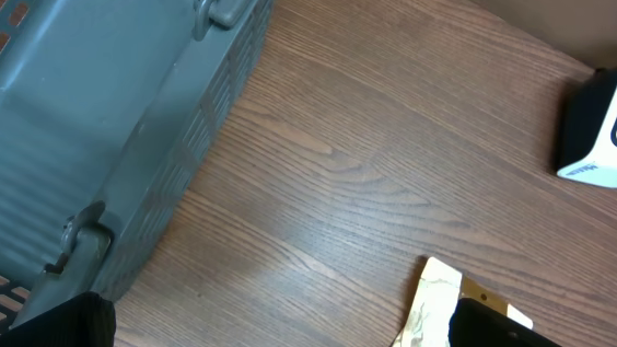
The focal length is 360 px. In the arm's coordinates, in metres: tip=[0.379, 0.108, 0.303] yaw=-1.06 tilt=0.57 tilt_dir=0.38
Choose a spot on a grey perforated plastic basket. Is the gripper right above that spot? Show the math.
Grey perforated plastic basket: pixel (86, 79)
Going straight down, the gripper lands at: (256, 247)
Error right in the picture ≈ -0.195 m
Error up in the picture ≈ 0.187 m
Picture right, in the arm's axes = (cos(yaw), sin(yaw)) = (cos(-1.06), sin(-1.06)) = (0.489, -0.872)
Picture up, in the arm's axes = (-sin(yaw), cos(yaw)) = (0.872, 0.489)
Move = error right * picture right + error up * picture up = -0.195 * (0.489, -0.872) + 0.187 * (0.872, 0.489) = (0.068, 0.261) m
New position = tip + move = (0.379, 0.108) + (0.068, 0.261) = (0.447, 0.369) m
Length of the move = sqrt(0.068^2 + 0.261^2) = 0.270 m
Lined up (within 0.02 m)? 0.270 >= 0.02, so no
